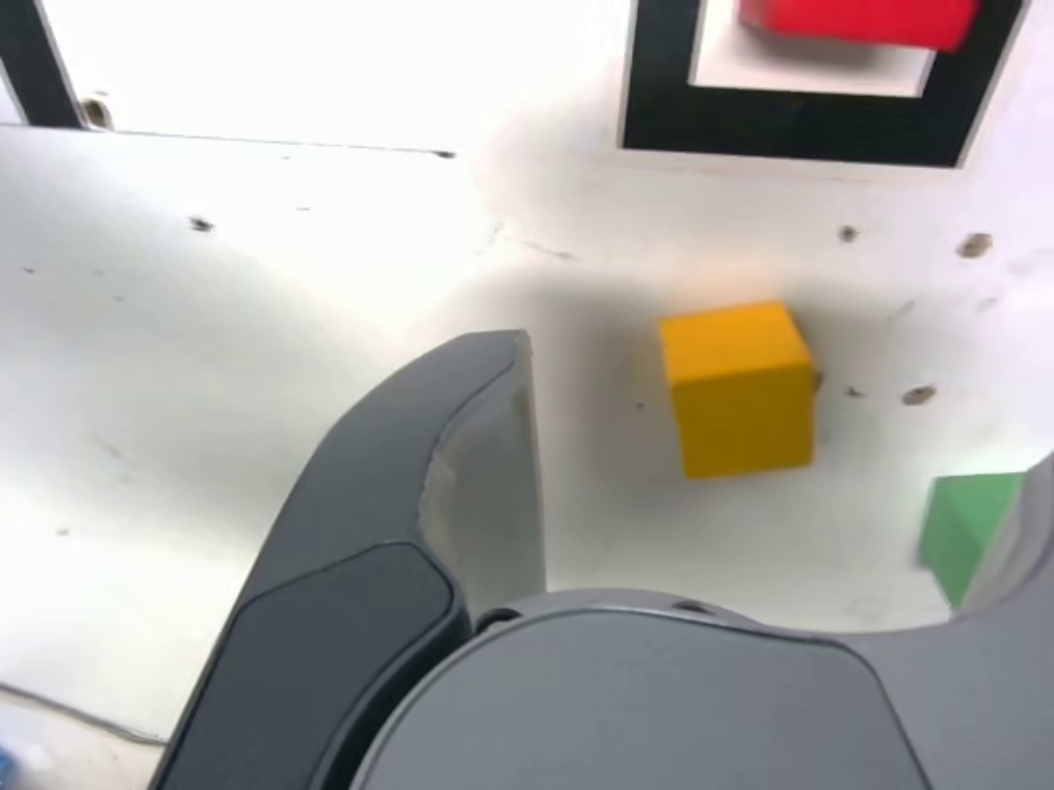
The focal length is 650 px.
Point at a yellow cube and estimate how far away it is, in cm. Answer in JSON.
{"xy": [736, 361], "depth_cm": 18.8}
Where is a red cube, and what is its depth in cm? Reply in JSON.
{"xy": [934, 32], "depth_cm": 13.6}
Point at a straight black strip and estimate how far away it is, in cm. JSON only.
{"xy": [35, 73], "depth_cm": 19.5}
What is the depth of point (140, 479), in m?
0.29
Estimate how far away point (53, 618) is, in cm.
36.9
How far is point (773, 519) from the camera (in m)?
0.27
